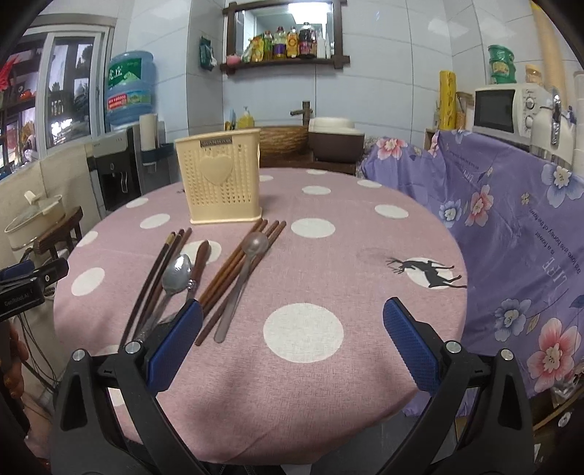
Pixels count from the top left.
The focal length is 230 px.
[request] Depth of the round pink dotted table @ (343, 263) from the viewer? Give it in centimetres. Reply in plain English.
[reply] The distance between the lens and the round pink dotted table @ (343, 263) is 27.6 centimetres.
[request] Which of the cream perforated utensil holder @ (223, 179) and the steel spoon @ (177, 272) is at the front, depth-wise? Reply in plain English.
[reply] When the cream perforated utensil holder @ (223, 179) and the steel spoon @ (177, 272) are compared by distance to the camera, the closer is the steel spoon.
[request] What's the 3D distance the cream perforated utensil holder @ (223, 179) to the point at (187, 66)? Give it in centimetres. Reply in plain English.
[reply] Taking depth into account, the cream perforated utensil holder @ (223, 179) and the point at (187, 66) are 96.1 centimetres apart.
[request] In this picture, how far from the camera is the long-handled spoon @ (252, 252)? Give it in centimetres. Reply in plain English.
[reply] Looking through the camera, the long-handled spoon @ (252, 252) is about 27.7 centimetres away.
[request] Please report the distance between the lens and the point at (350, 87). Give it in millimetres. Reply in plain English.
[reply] The camera sees the point at (350, 87) at a depth of 1068 millimetres.
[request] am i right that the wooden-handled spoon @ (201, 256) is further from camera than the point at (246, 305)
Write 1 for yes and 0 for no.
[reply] 1
